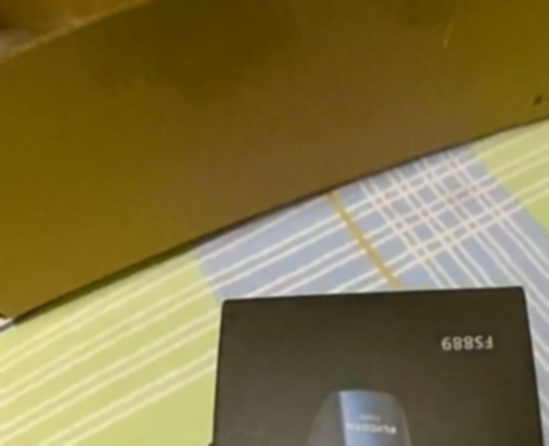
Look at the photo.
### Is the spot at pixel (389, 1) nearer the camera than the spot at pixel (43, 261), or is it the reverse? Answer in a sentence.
It looks like the spot at pixel (389, 1) is nearer.

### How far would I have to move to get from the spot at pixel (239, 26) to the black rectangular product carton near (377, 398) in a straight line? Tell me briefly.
roughly 12.9 centimeters

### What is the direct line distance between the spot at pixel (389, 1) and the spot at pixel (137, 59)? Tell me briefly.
About 9.0 centimeters apart.

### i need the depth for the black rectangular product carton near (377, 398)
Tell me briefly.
About 12.7 centimeters from the camera.

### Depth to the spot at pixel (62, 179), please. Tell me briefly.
Somewhere near 21.5 centimeters.

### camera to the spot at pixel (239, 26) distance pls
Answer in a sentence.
The depth is 19.2 centimeters.

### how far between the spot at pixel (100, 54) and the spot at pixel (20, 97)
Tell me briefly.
3.0 centimeters

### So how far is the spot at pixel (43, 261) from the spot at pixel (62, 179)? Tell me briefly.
Close to 4.9 centimeters.

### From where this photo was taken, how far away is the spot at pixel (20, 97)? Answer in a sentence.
I'd say 18.1 centimeters.

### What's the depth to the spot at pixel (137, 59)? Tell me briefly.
Estimated at 18.8 centimeters.

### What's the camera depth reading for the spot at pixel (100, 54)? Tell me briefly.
Looks like 18.1 centimeters.

